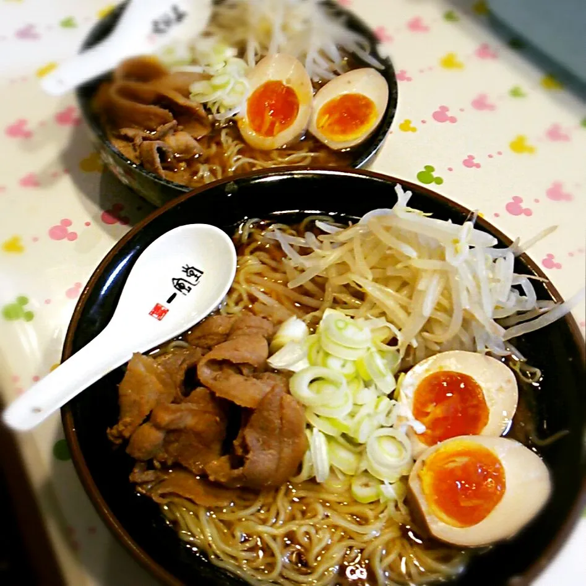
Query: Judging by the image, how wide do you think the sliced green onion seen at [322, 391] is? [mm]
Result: I'd say 17mm.
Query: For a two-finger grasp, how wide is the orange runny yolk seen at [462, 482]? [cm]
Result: Somewhere near 3.1cm.
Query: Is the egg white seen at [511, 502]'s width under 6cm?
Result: Yes
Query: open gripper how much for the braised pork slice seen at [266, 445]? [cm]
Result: That'd be about 2.5cm.
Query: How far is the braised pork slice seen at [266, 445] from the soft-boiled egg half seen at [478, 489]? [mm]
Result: About 82mm apart.
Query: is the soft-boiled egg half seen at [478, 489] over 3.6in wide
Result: No
